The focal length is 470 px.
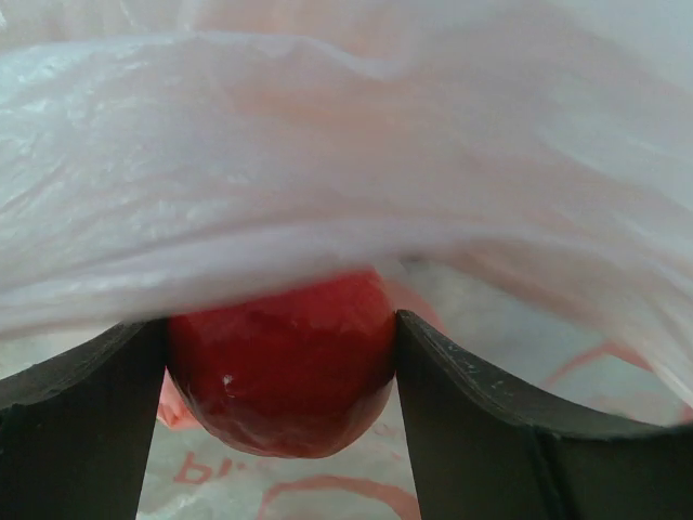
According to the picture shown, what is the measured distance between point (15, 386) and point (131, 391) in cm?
3.0

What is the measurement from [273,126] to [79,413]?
0.164 meters

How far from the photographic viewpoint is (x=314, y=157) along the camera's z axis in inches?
8.57

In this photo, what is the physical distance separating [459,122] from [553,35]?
6.6cm

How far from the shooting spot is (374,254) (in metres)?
0.227

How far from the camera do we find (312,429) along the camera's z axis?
0.122 metres

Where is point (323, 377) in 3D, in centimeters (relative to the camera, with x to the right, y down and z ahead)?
(-0.6, 3.0, 12.0)

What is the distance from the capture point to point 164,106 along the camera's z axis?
203 mm

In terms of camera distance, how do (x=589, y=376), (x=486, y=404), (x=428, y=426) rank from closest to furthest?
1. (x=486, y=404)
2. (x=428, y=426)
3. (x=589, y=376)

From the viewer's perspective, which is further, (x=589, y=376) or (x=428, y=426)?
(x=589, y=376)

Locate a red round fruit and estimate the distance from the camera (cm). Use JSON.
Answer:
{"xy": [279, 363], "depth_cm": 11.7}

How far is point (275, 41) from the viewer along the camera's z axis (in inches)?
8.39

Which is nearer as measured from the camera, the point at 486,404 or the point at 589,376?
the point at 486,404

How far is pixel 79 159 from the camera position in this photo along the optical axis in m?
0.195

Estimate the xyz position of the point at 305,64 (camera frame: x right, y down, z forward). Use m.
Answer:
(-0.019, -0.091, 0.217)

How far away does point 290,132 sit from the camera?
0.218m

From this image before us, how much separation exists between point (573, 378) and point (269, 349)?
0.210m

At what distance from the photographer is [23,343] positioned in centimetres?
19.4
